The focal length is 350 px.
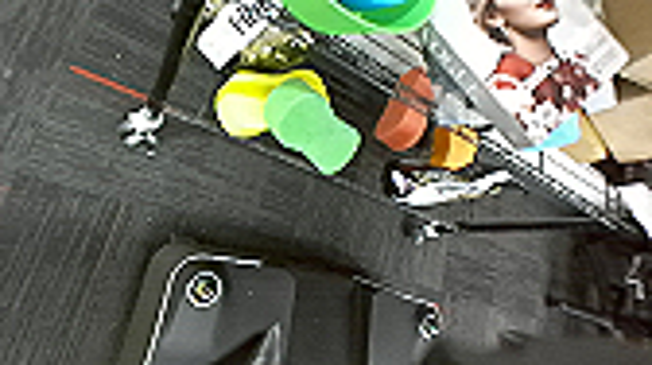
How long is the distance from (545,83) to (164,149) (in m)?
0.75

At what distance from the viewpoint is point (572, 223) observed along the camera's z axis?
0.80 metres

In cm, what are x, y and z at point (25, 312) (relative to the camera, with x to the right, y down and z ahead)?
(-55.4, 22.5, 64.6)

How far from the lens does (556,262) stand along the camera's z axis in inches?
67.53

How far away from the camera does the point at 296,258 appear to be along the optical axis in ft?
3.15

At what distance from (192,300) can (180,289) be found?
2.6 centimetres

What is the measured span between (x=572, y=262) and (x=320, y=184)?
1.57 meters

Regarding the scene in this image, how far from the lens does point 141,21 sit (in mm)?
818

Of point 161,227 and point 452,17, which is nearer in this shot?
point 452,17

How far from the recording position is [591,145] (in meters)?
0.56

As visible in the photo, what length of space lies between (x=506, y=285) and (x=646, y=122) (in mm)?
1108

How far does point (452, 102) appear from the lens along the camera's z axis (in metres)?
0.43

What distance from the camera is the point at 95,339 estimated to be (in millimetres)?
698

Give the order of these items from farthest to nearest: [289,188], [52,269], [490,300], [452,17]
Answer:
1. [490,300]
2. [289,188]
3. [52,269]
4. [452,17]

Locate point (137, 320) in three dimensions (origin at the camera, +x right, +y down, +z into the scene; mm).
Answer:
(-306, 214, 577)

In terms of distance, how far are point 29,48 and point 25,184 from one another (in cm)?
27.9

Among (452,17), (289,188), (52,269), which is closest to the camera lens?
(452,17)

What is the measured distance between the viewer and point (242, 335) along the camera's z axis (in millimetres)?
582

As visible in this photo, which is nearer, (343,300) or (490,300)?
(343,300)

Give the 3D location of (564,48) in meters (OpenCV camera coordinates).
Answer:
(0.284, -0.168, 0.403)

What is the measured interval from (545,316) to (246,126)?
5.449ft

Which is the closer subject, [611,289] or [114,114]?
[114,114]

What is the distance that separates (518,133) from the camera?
0.40 m
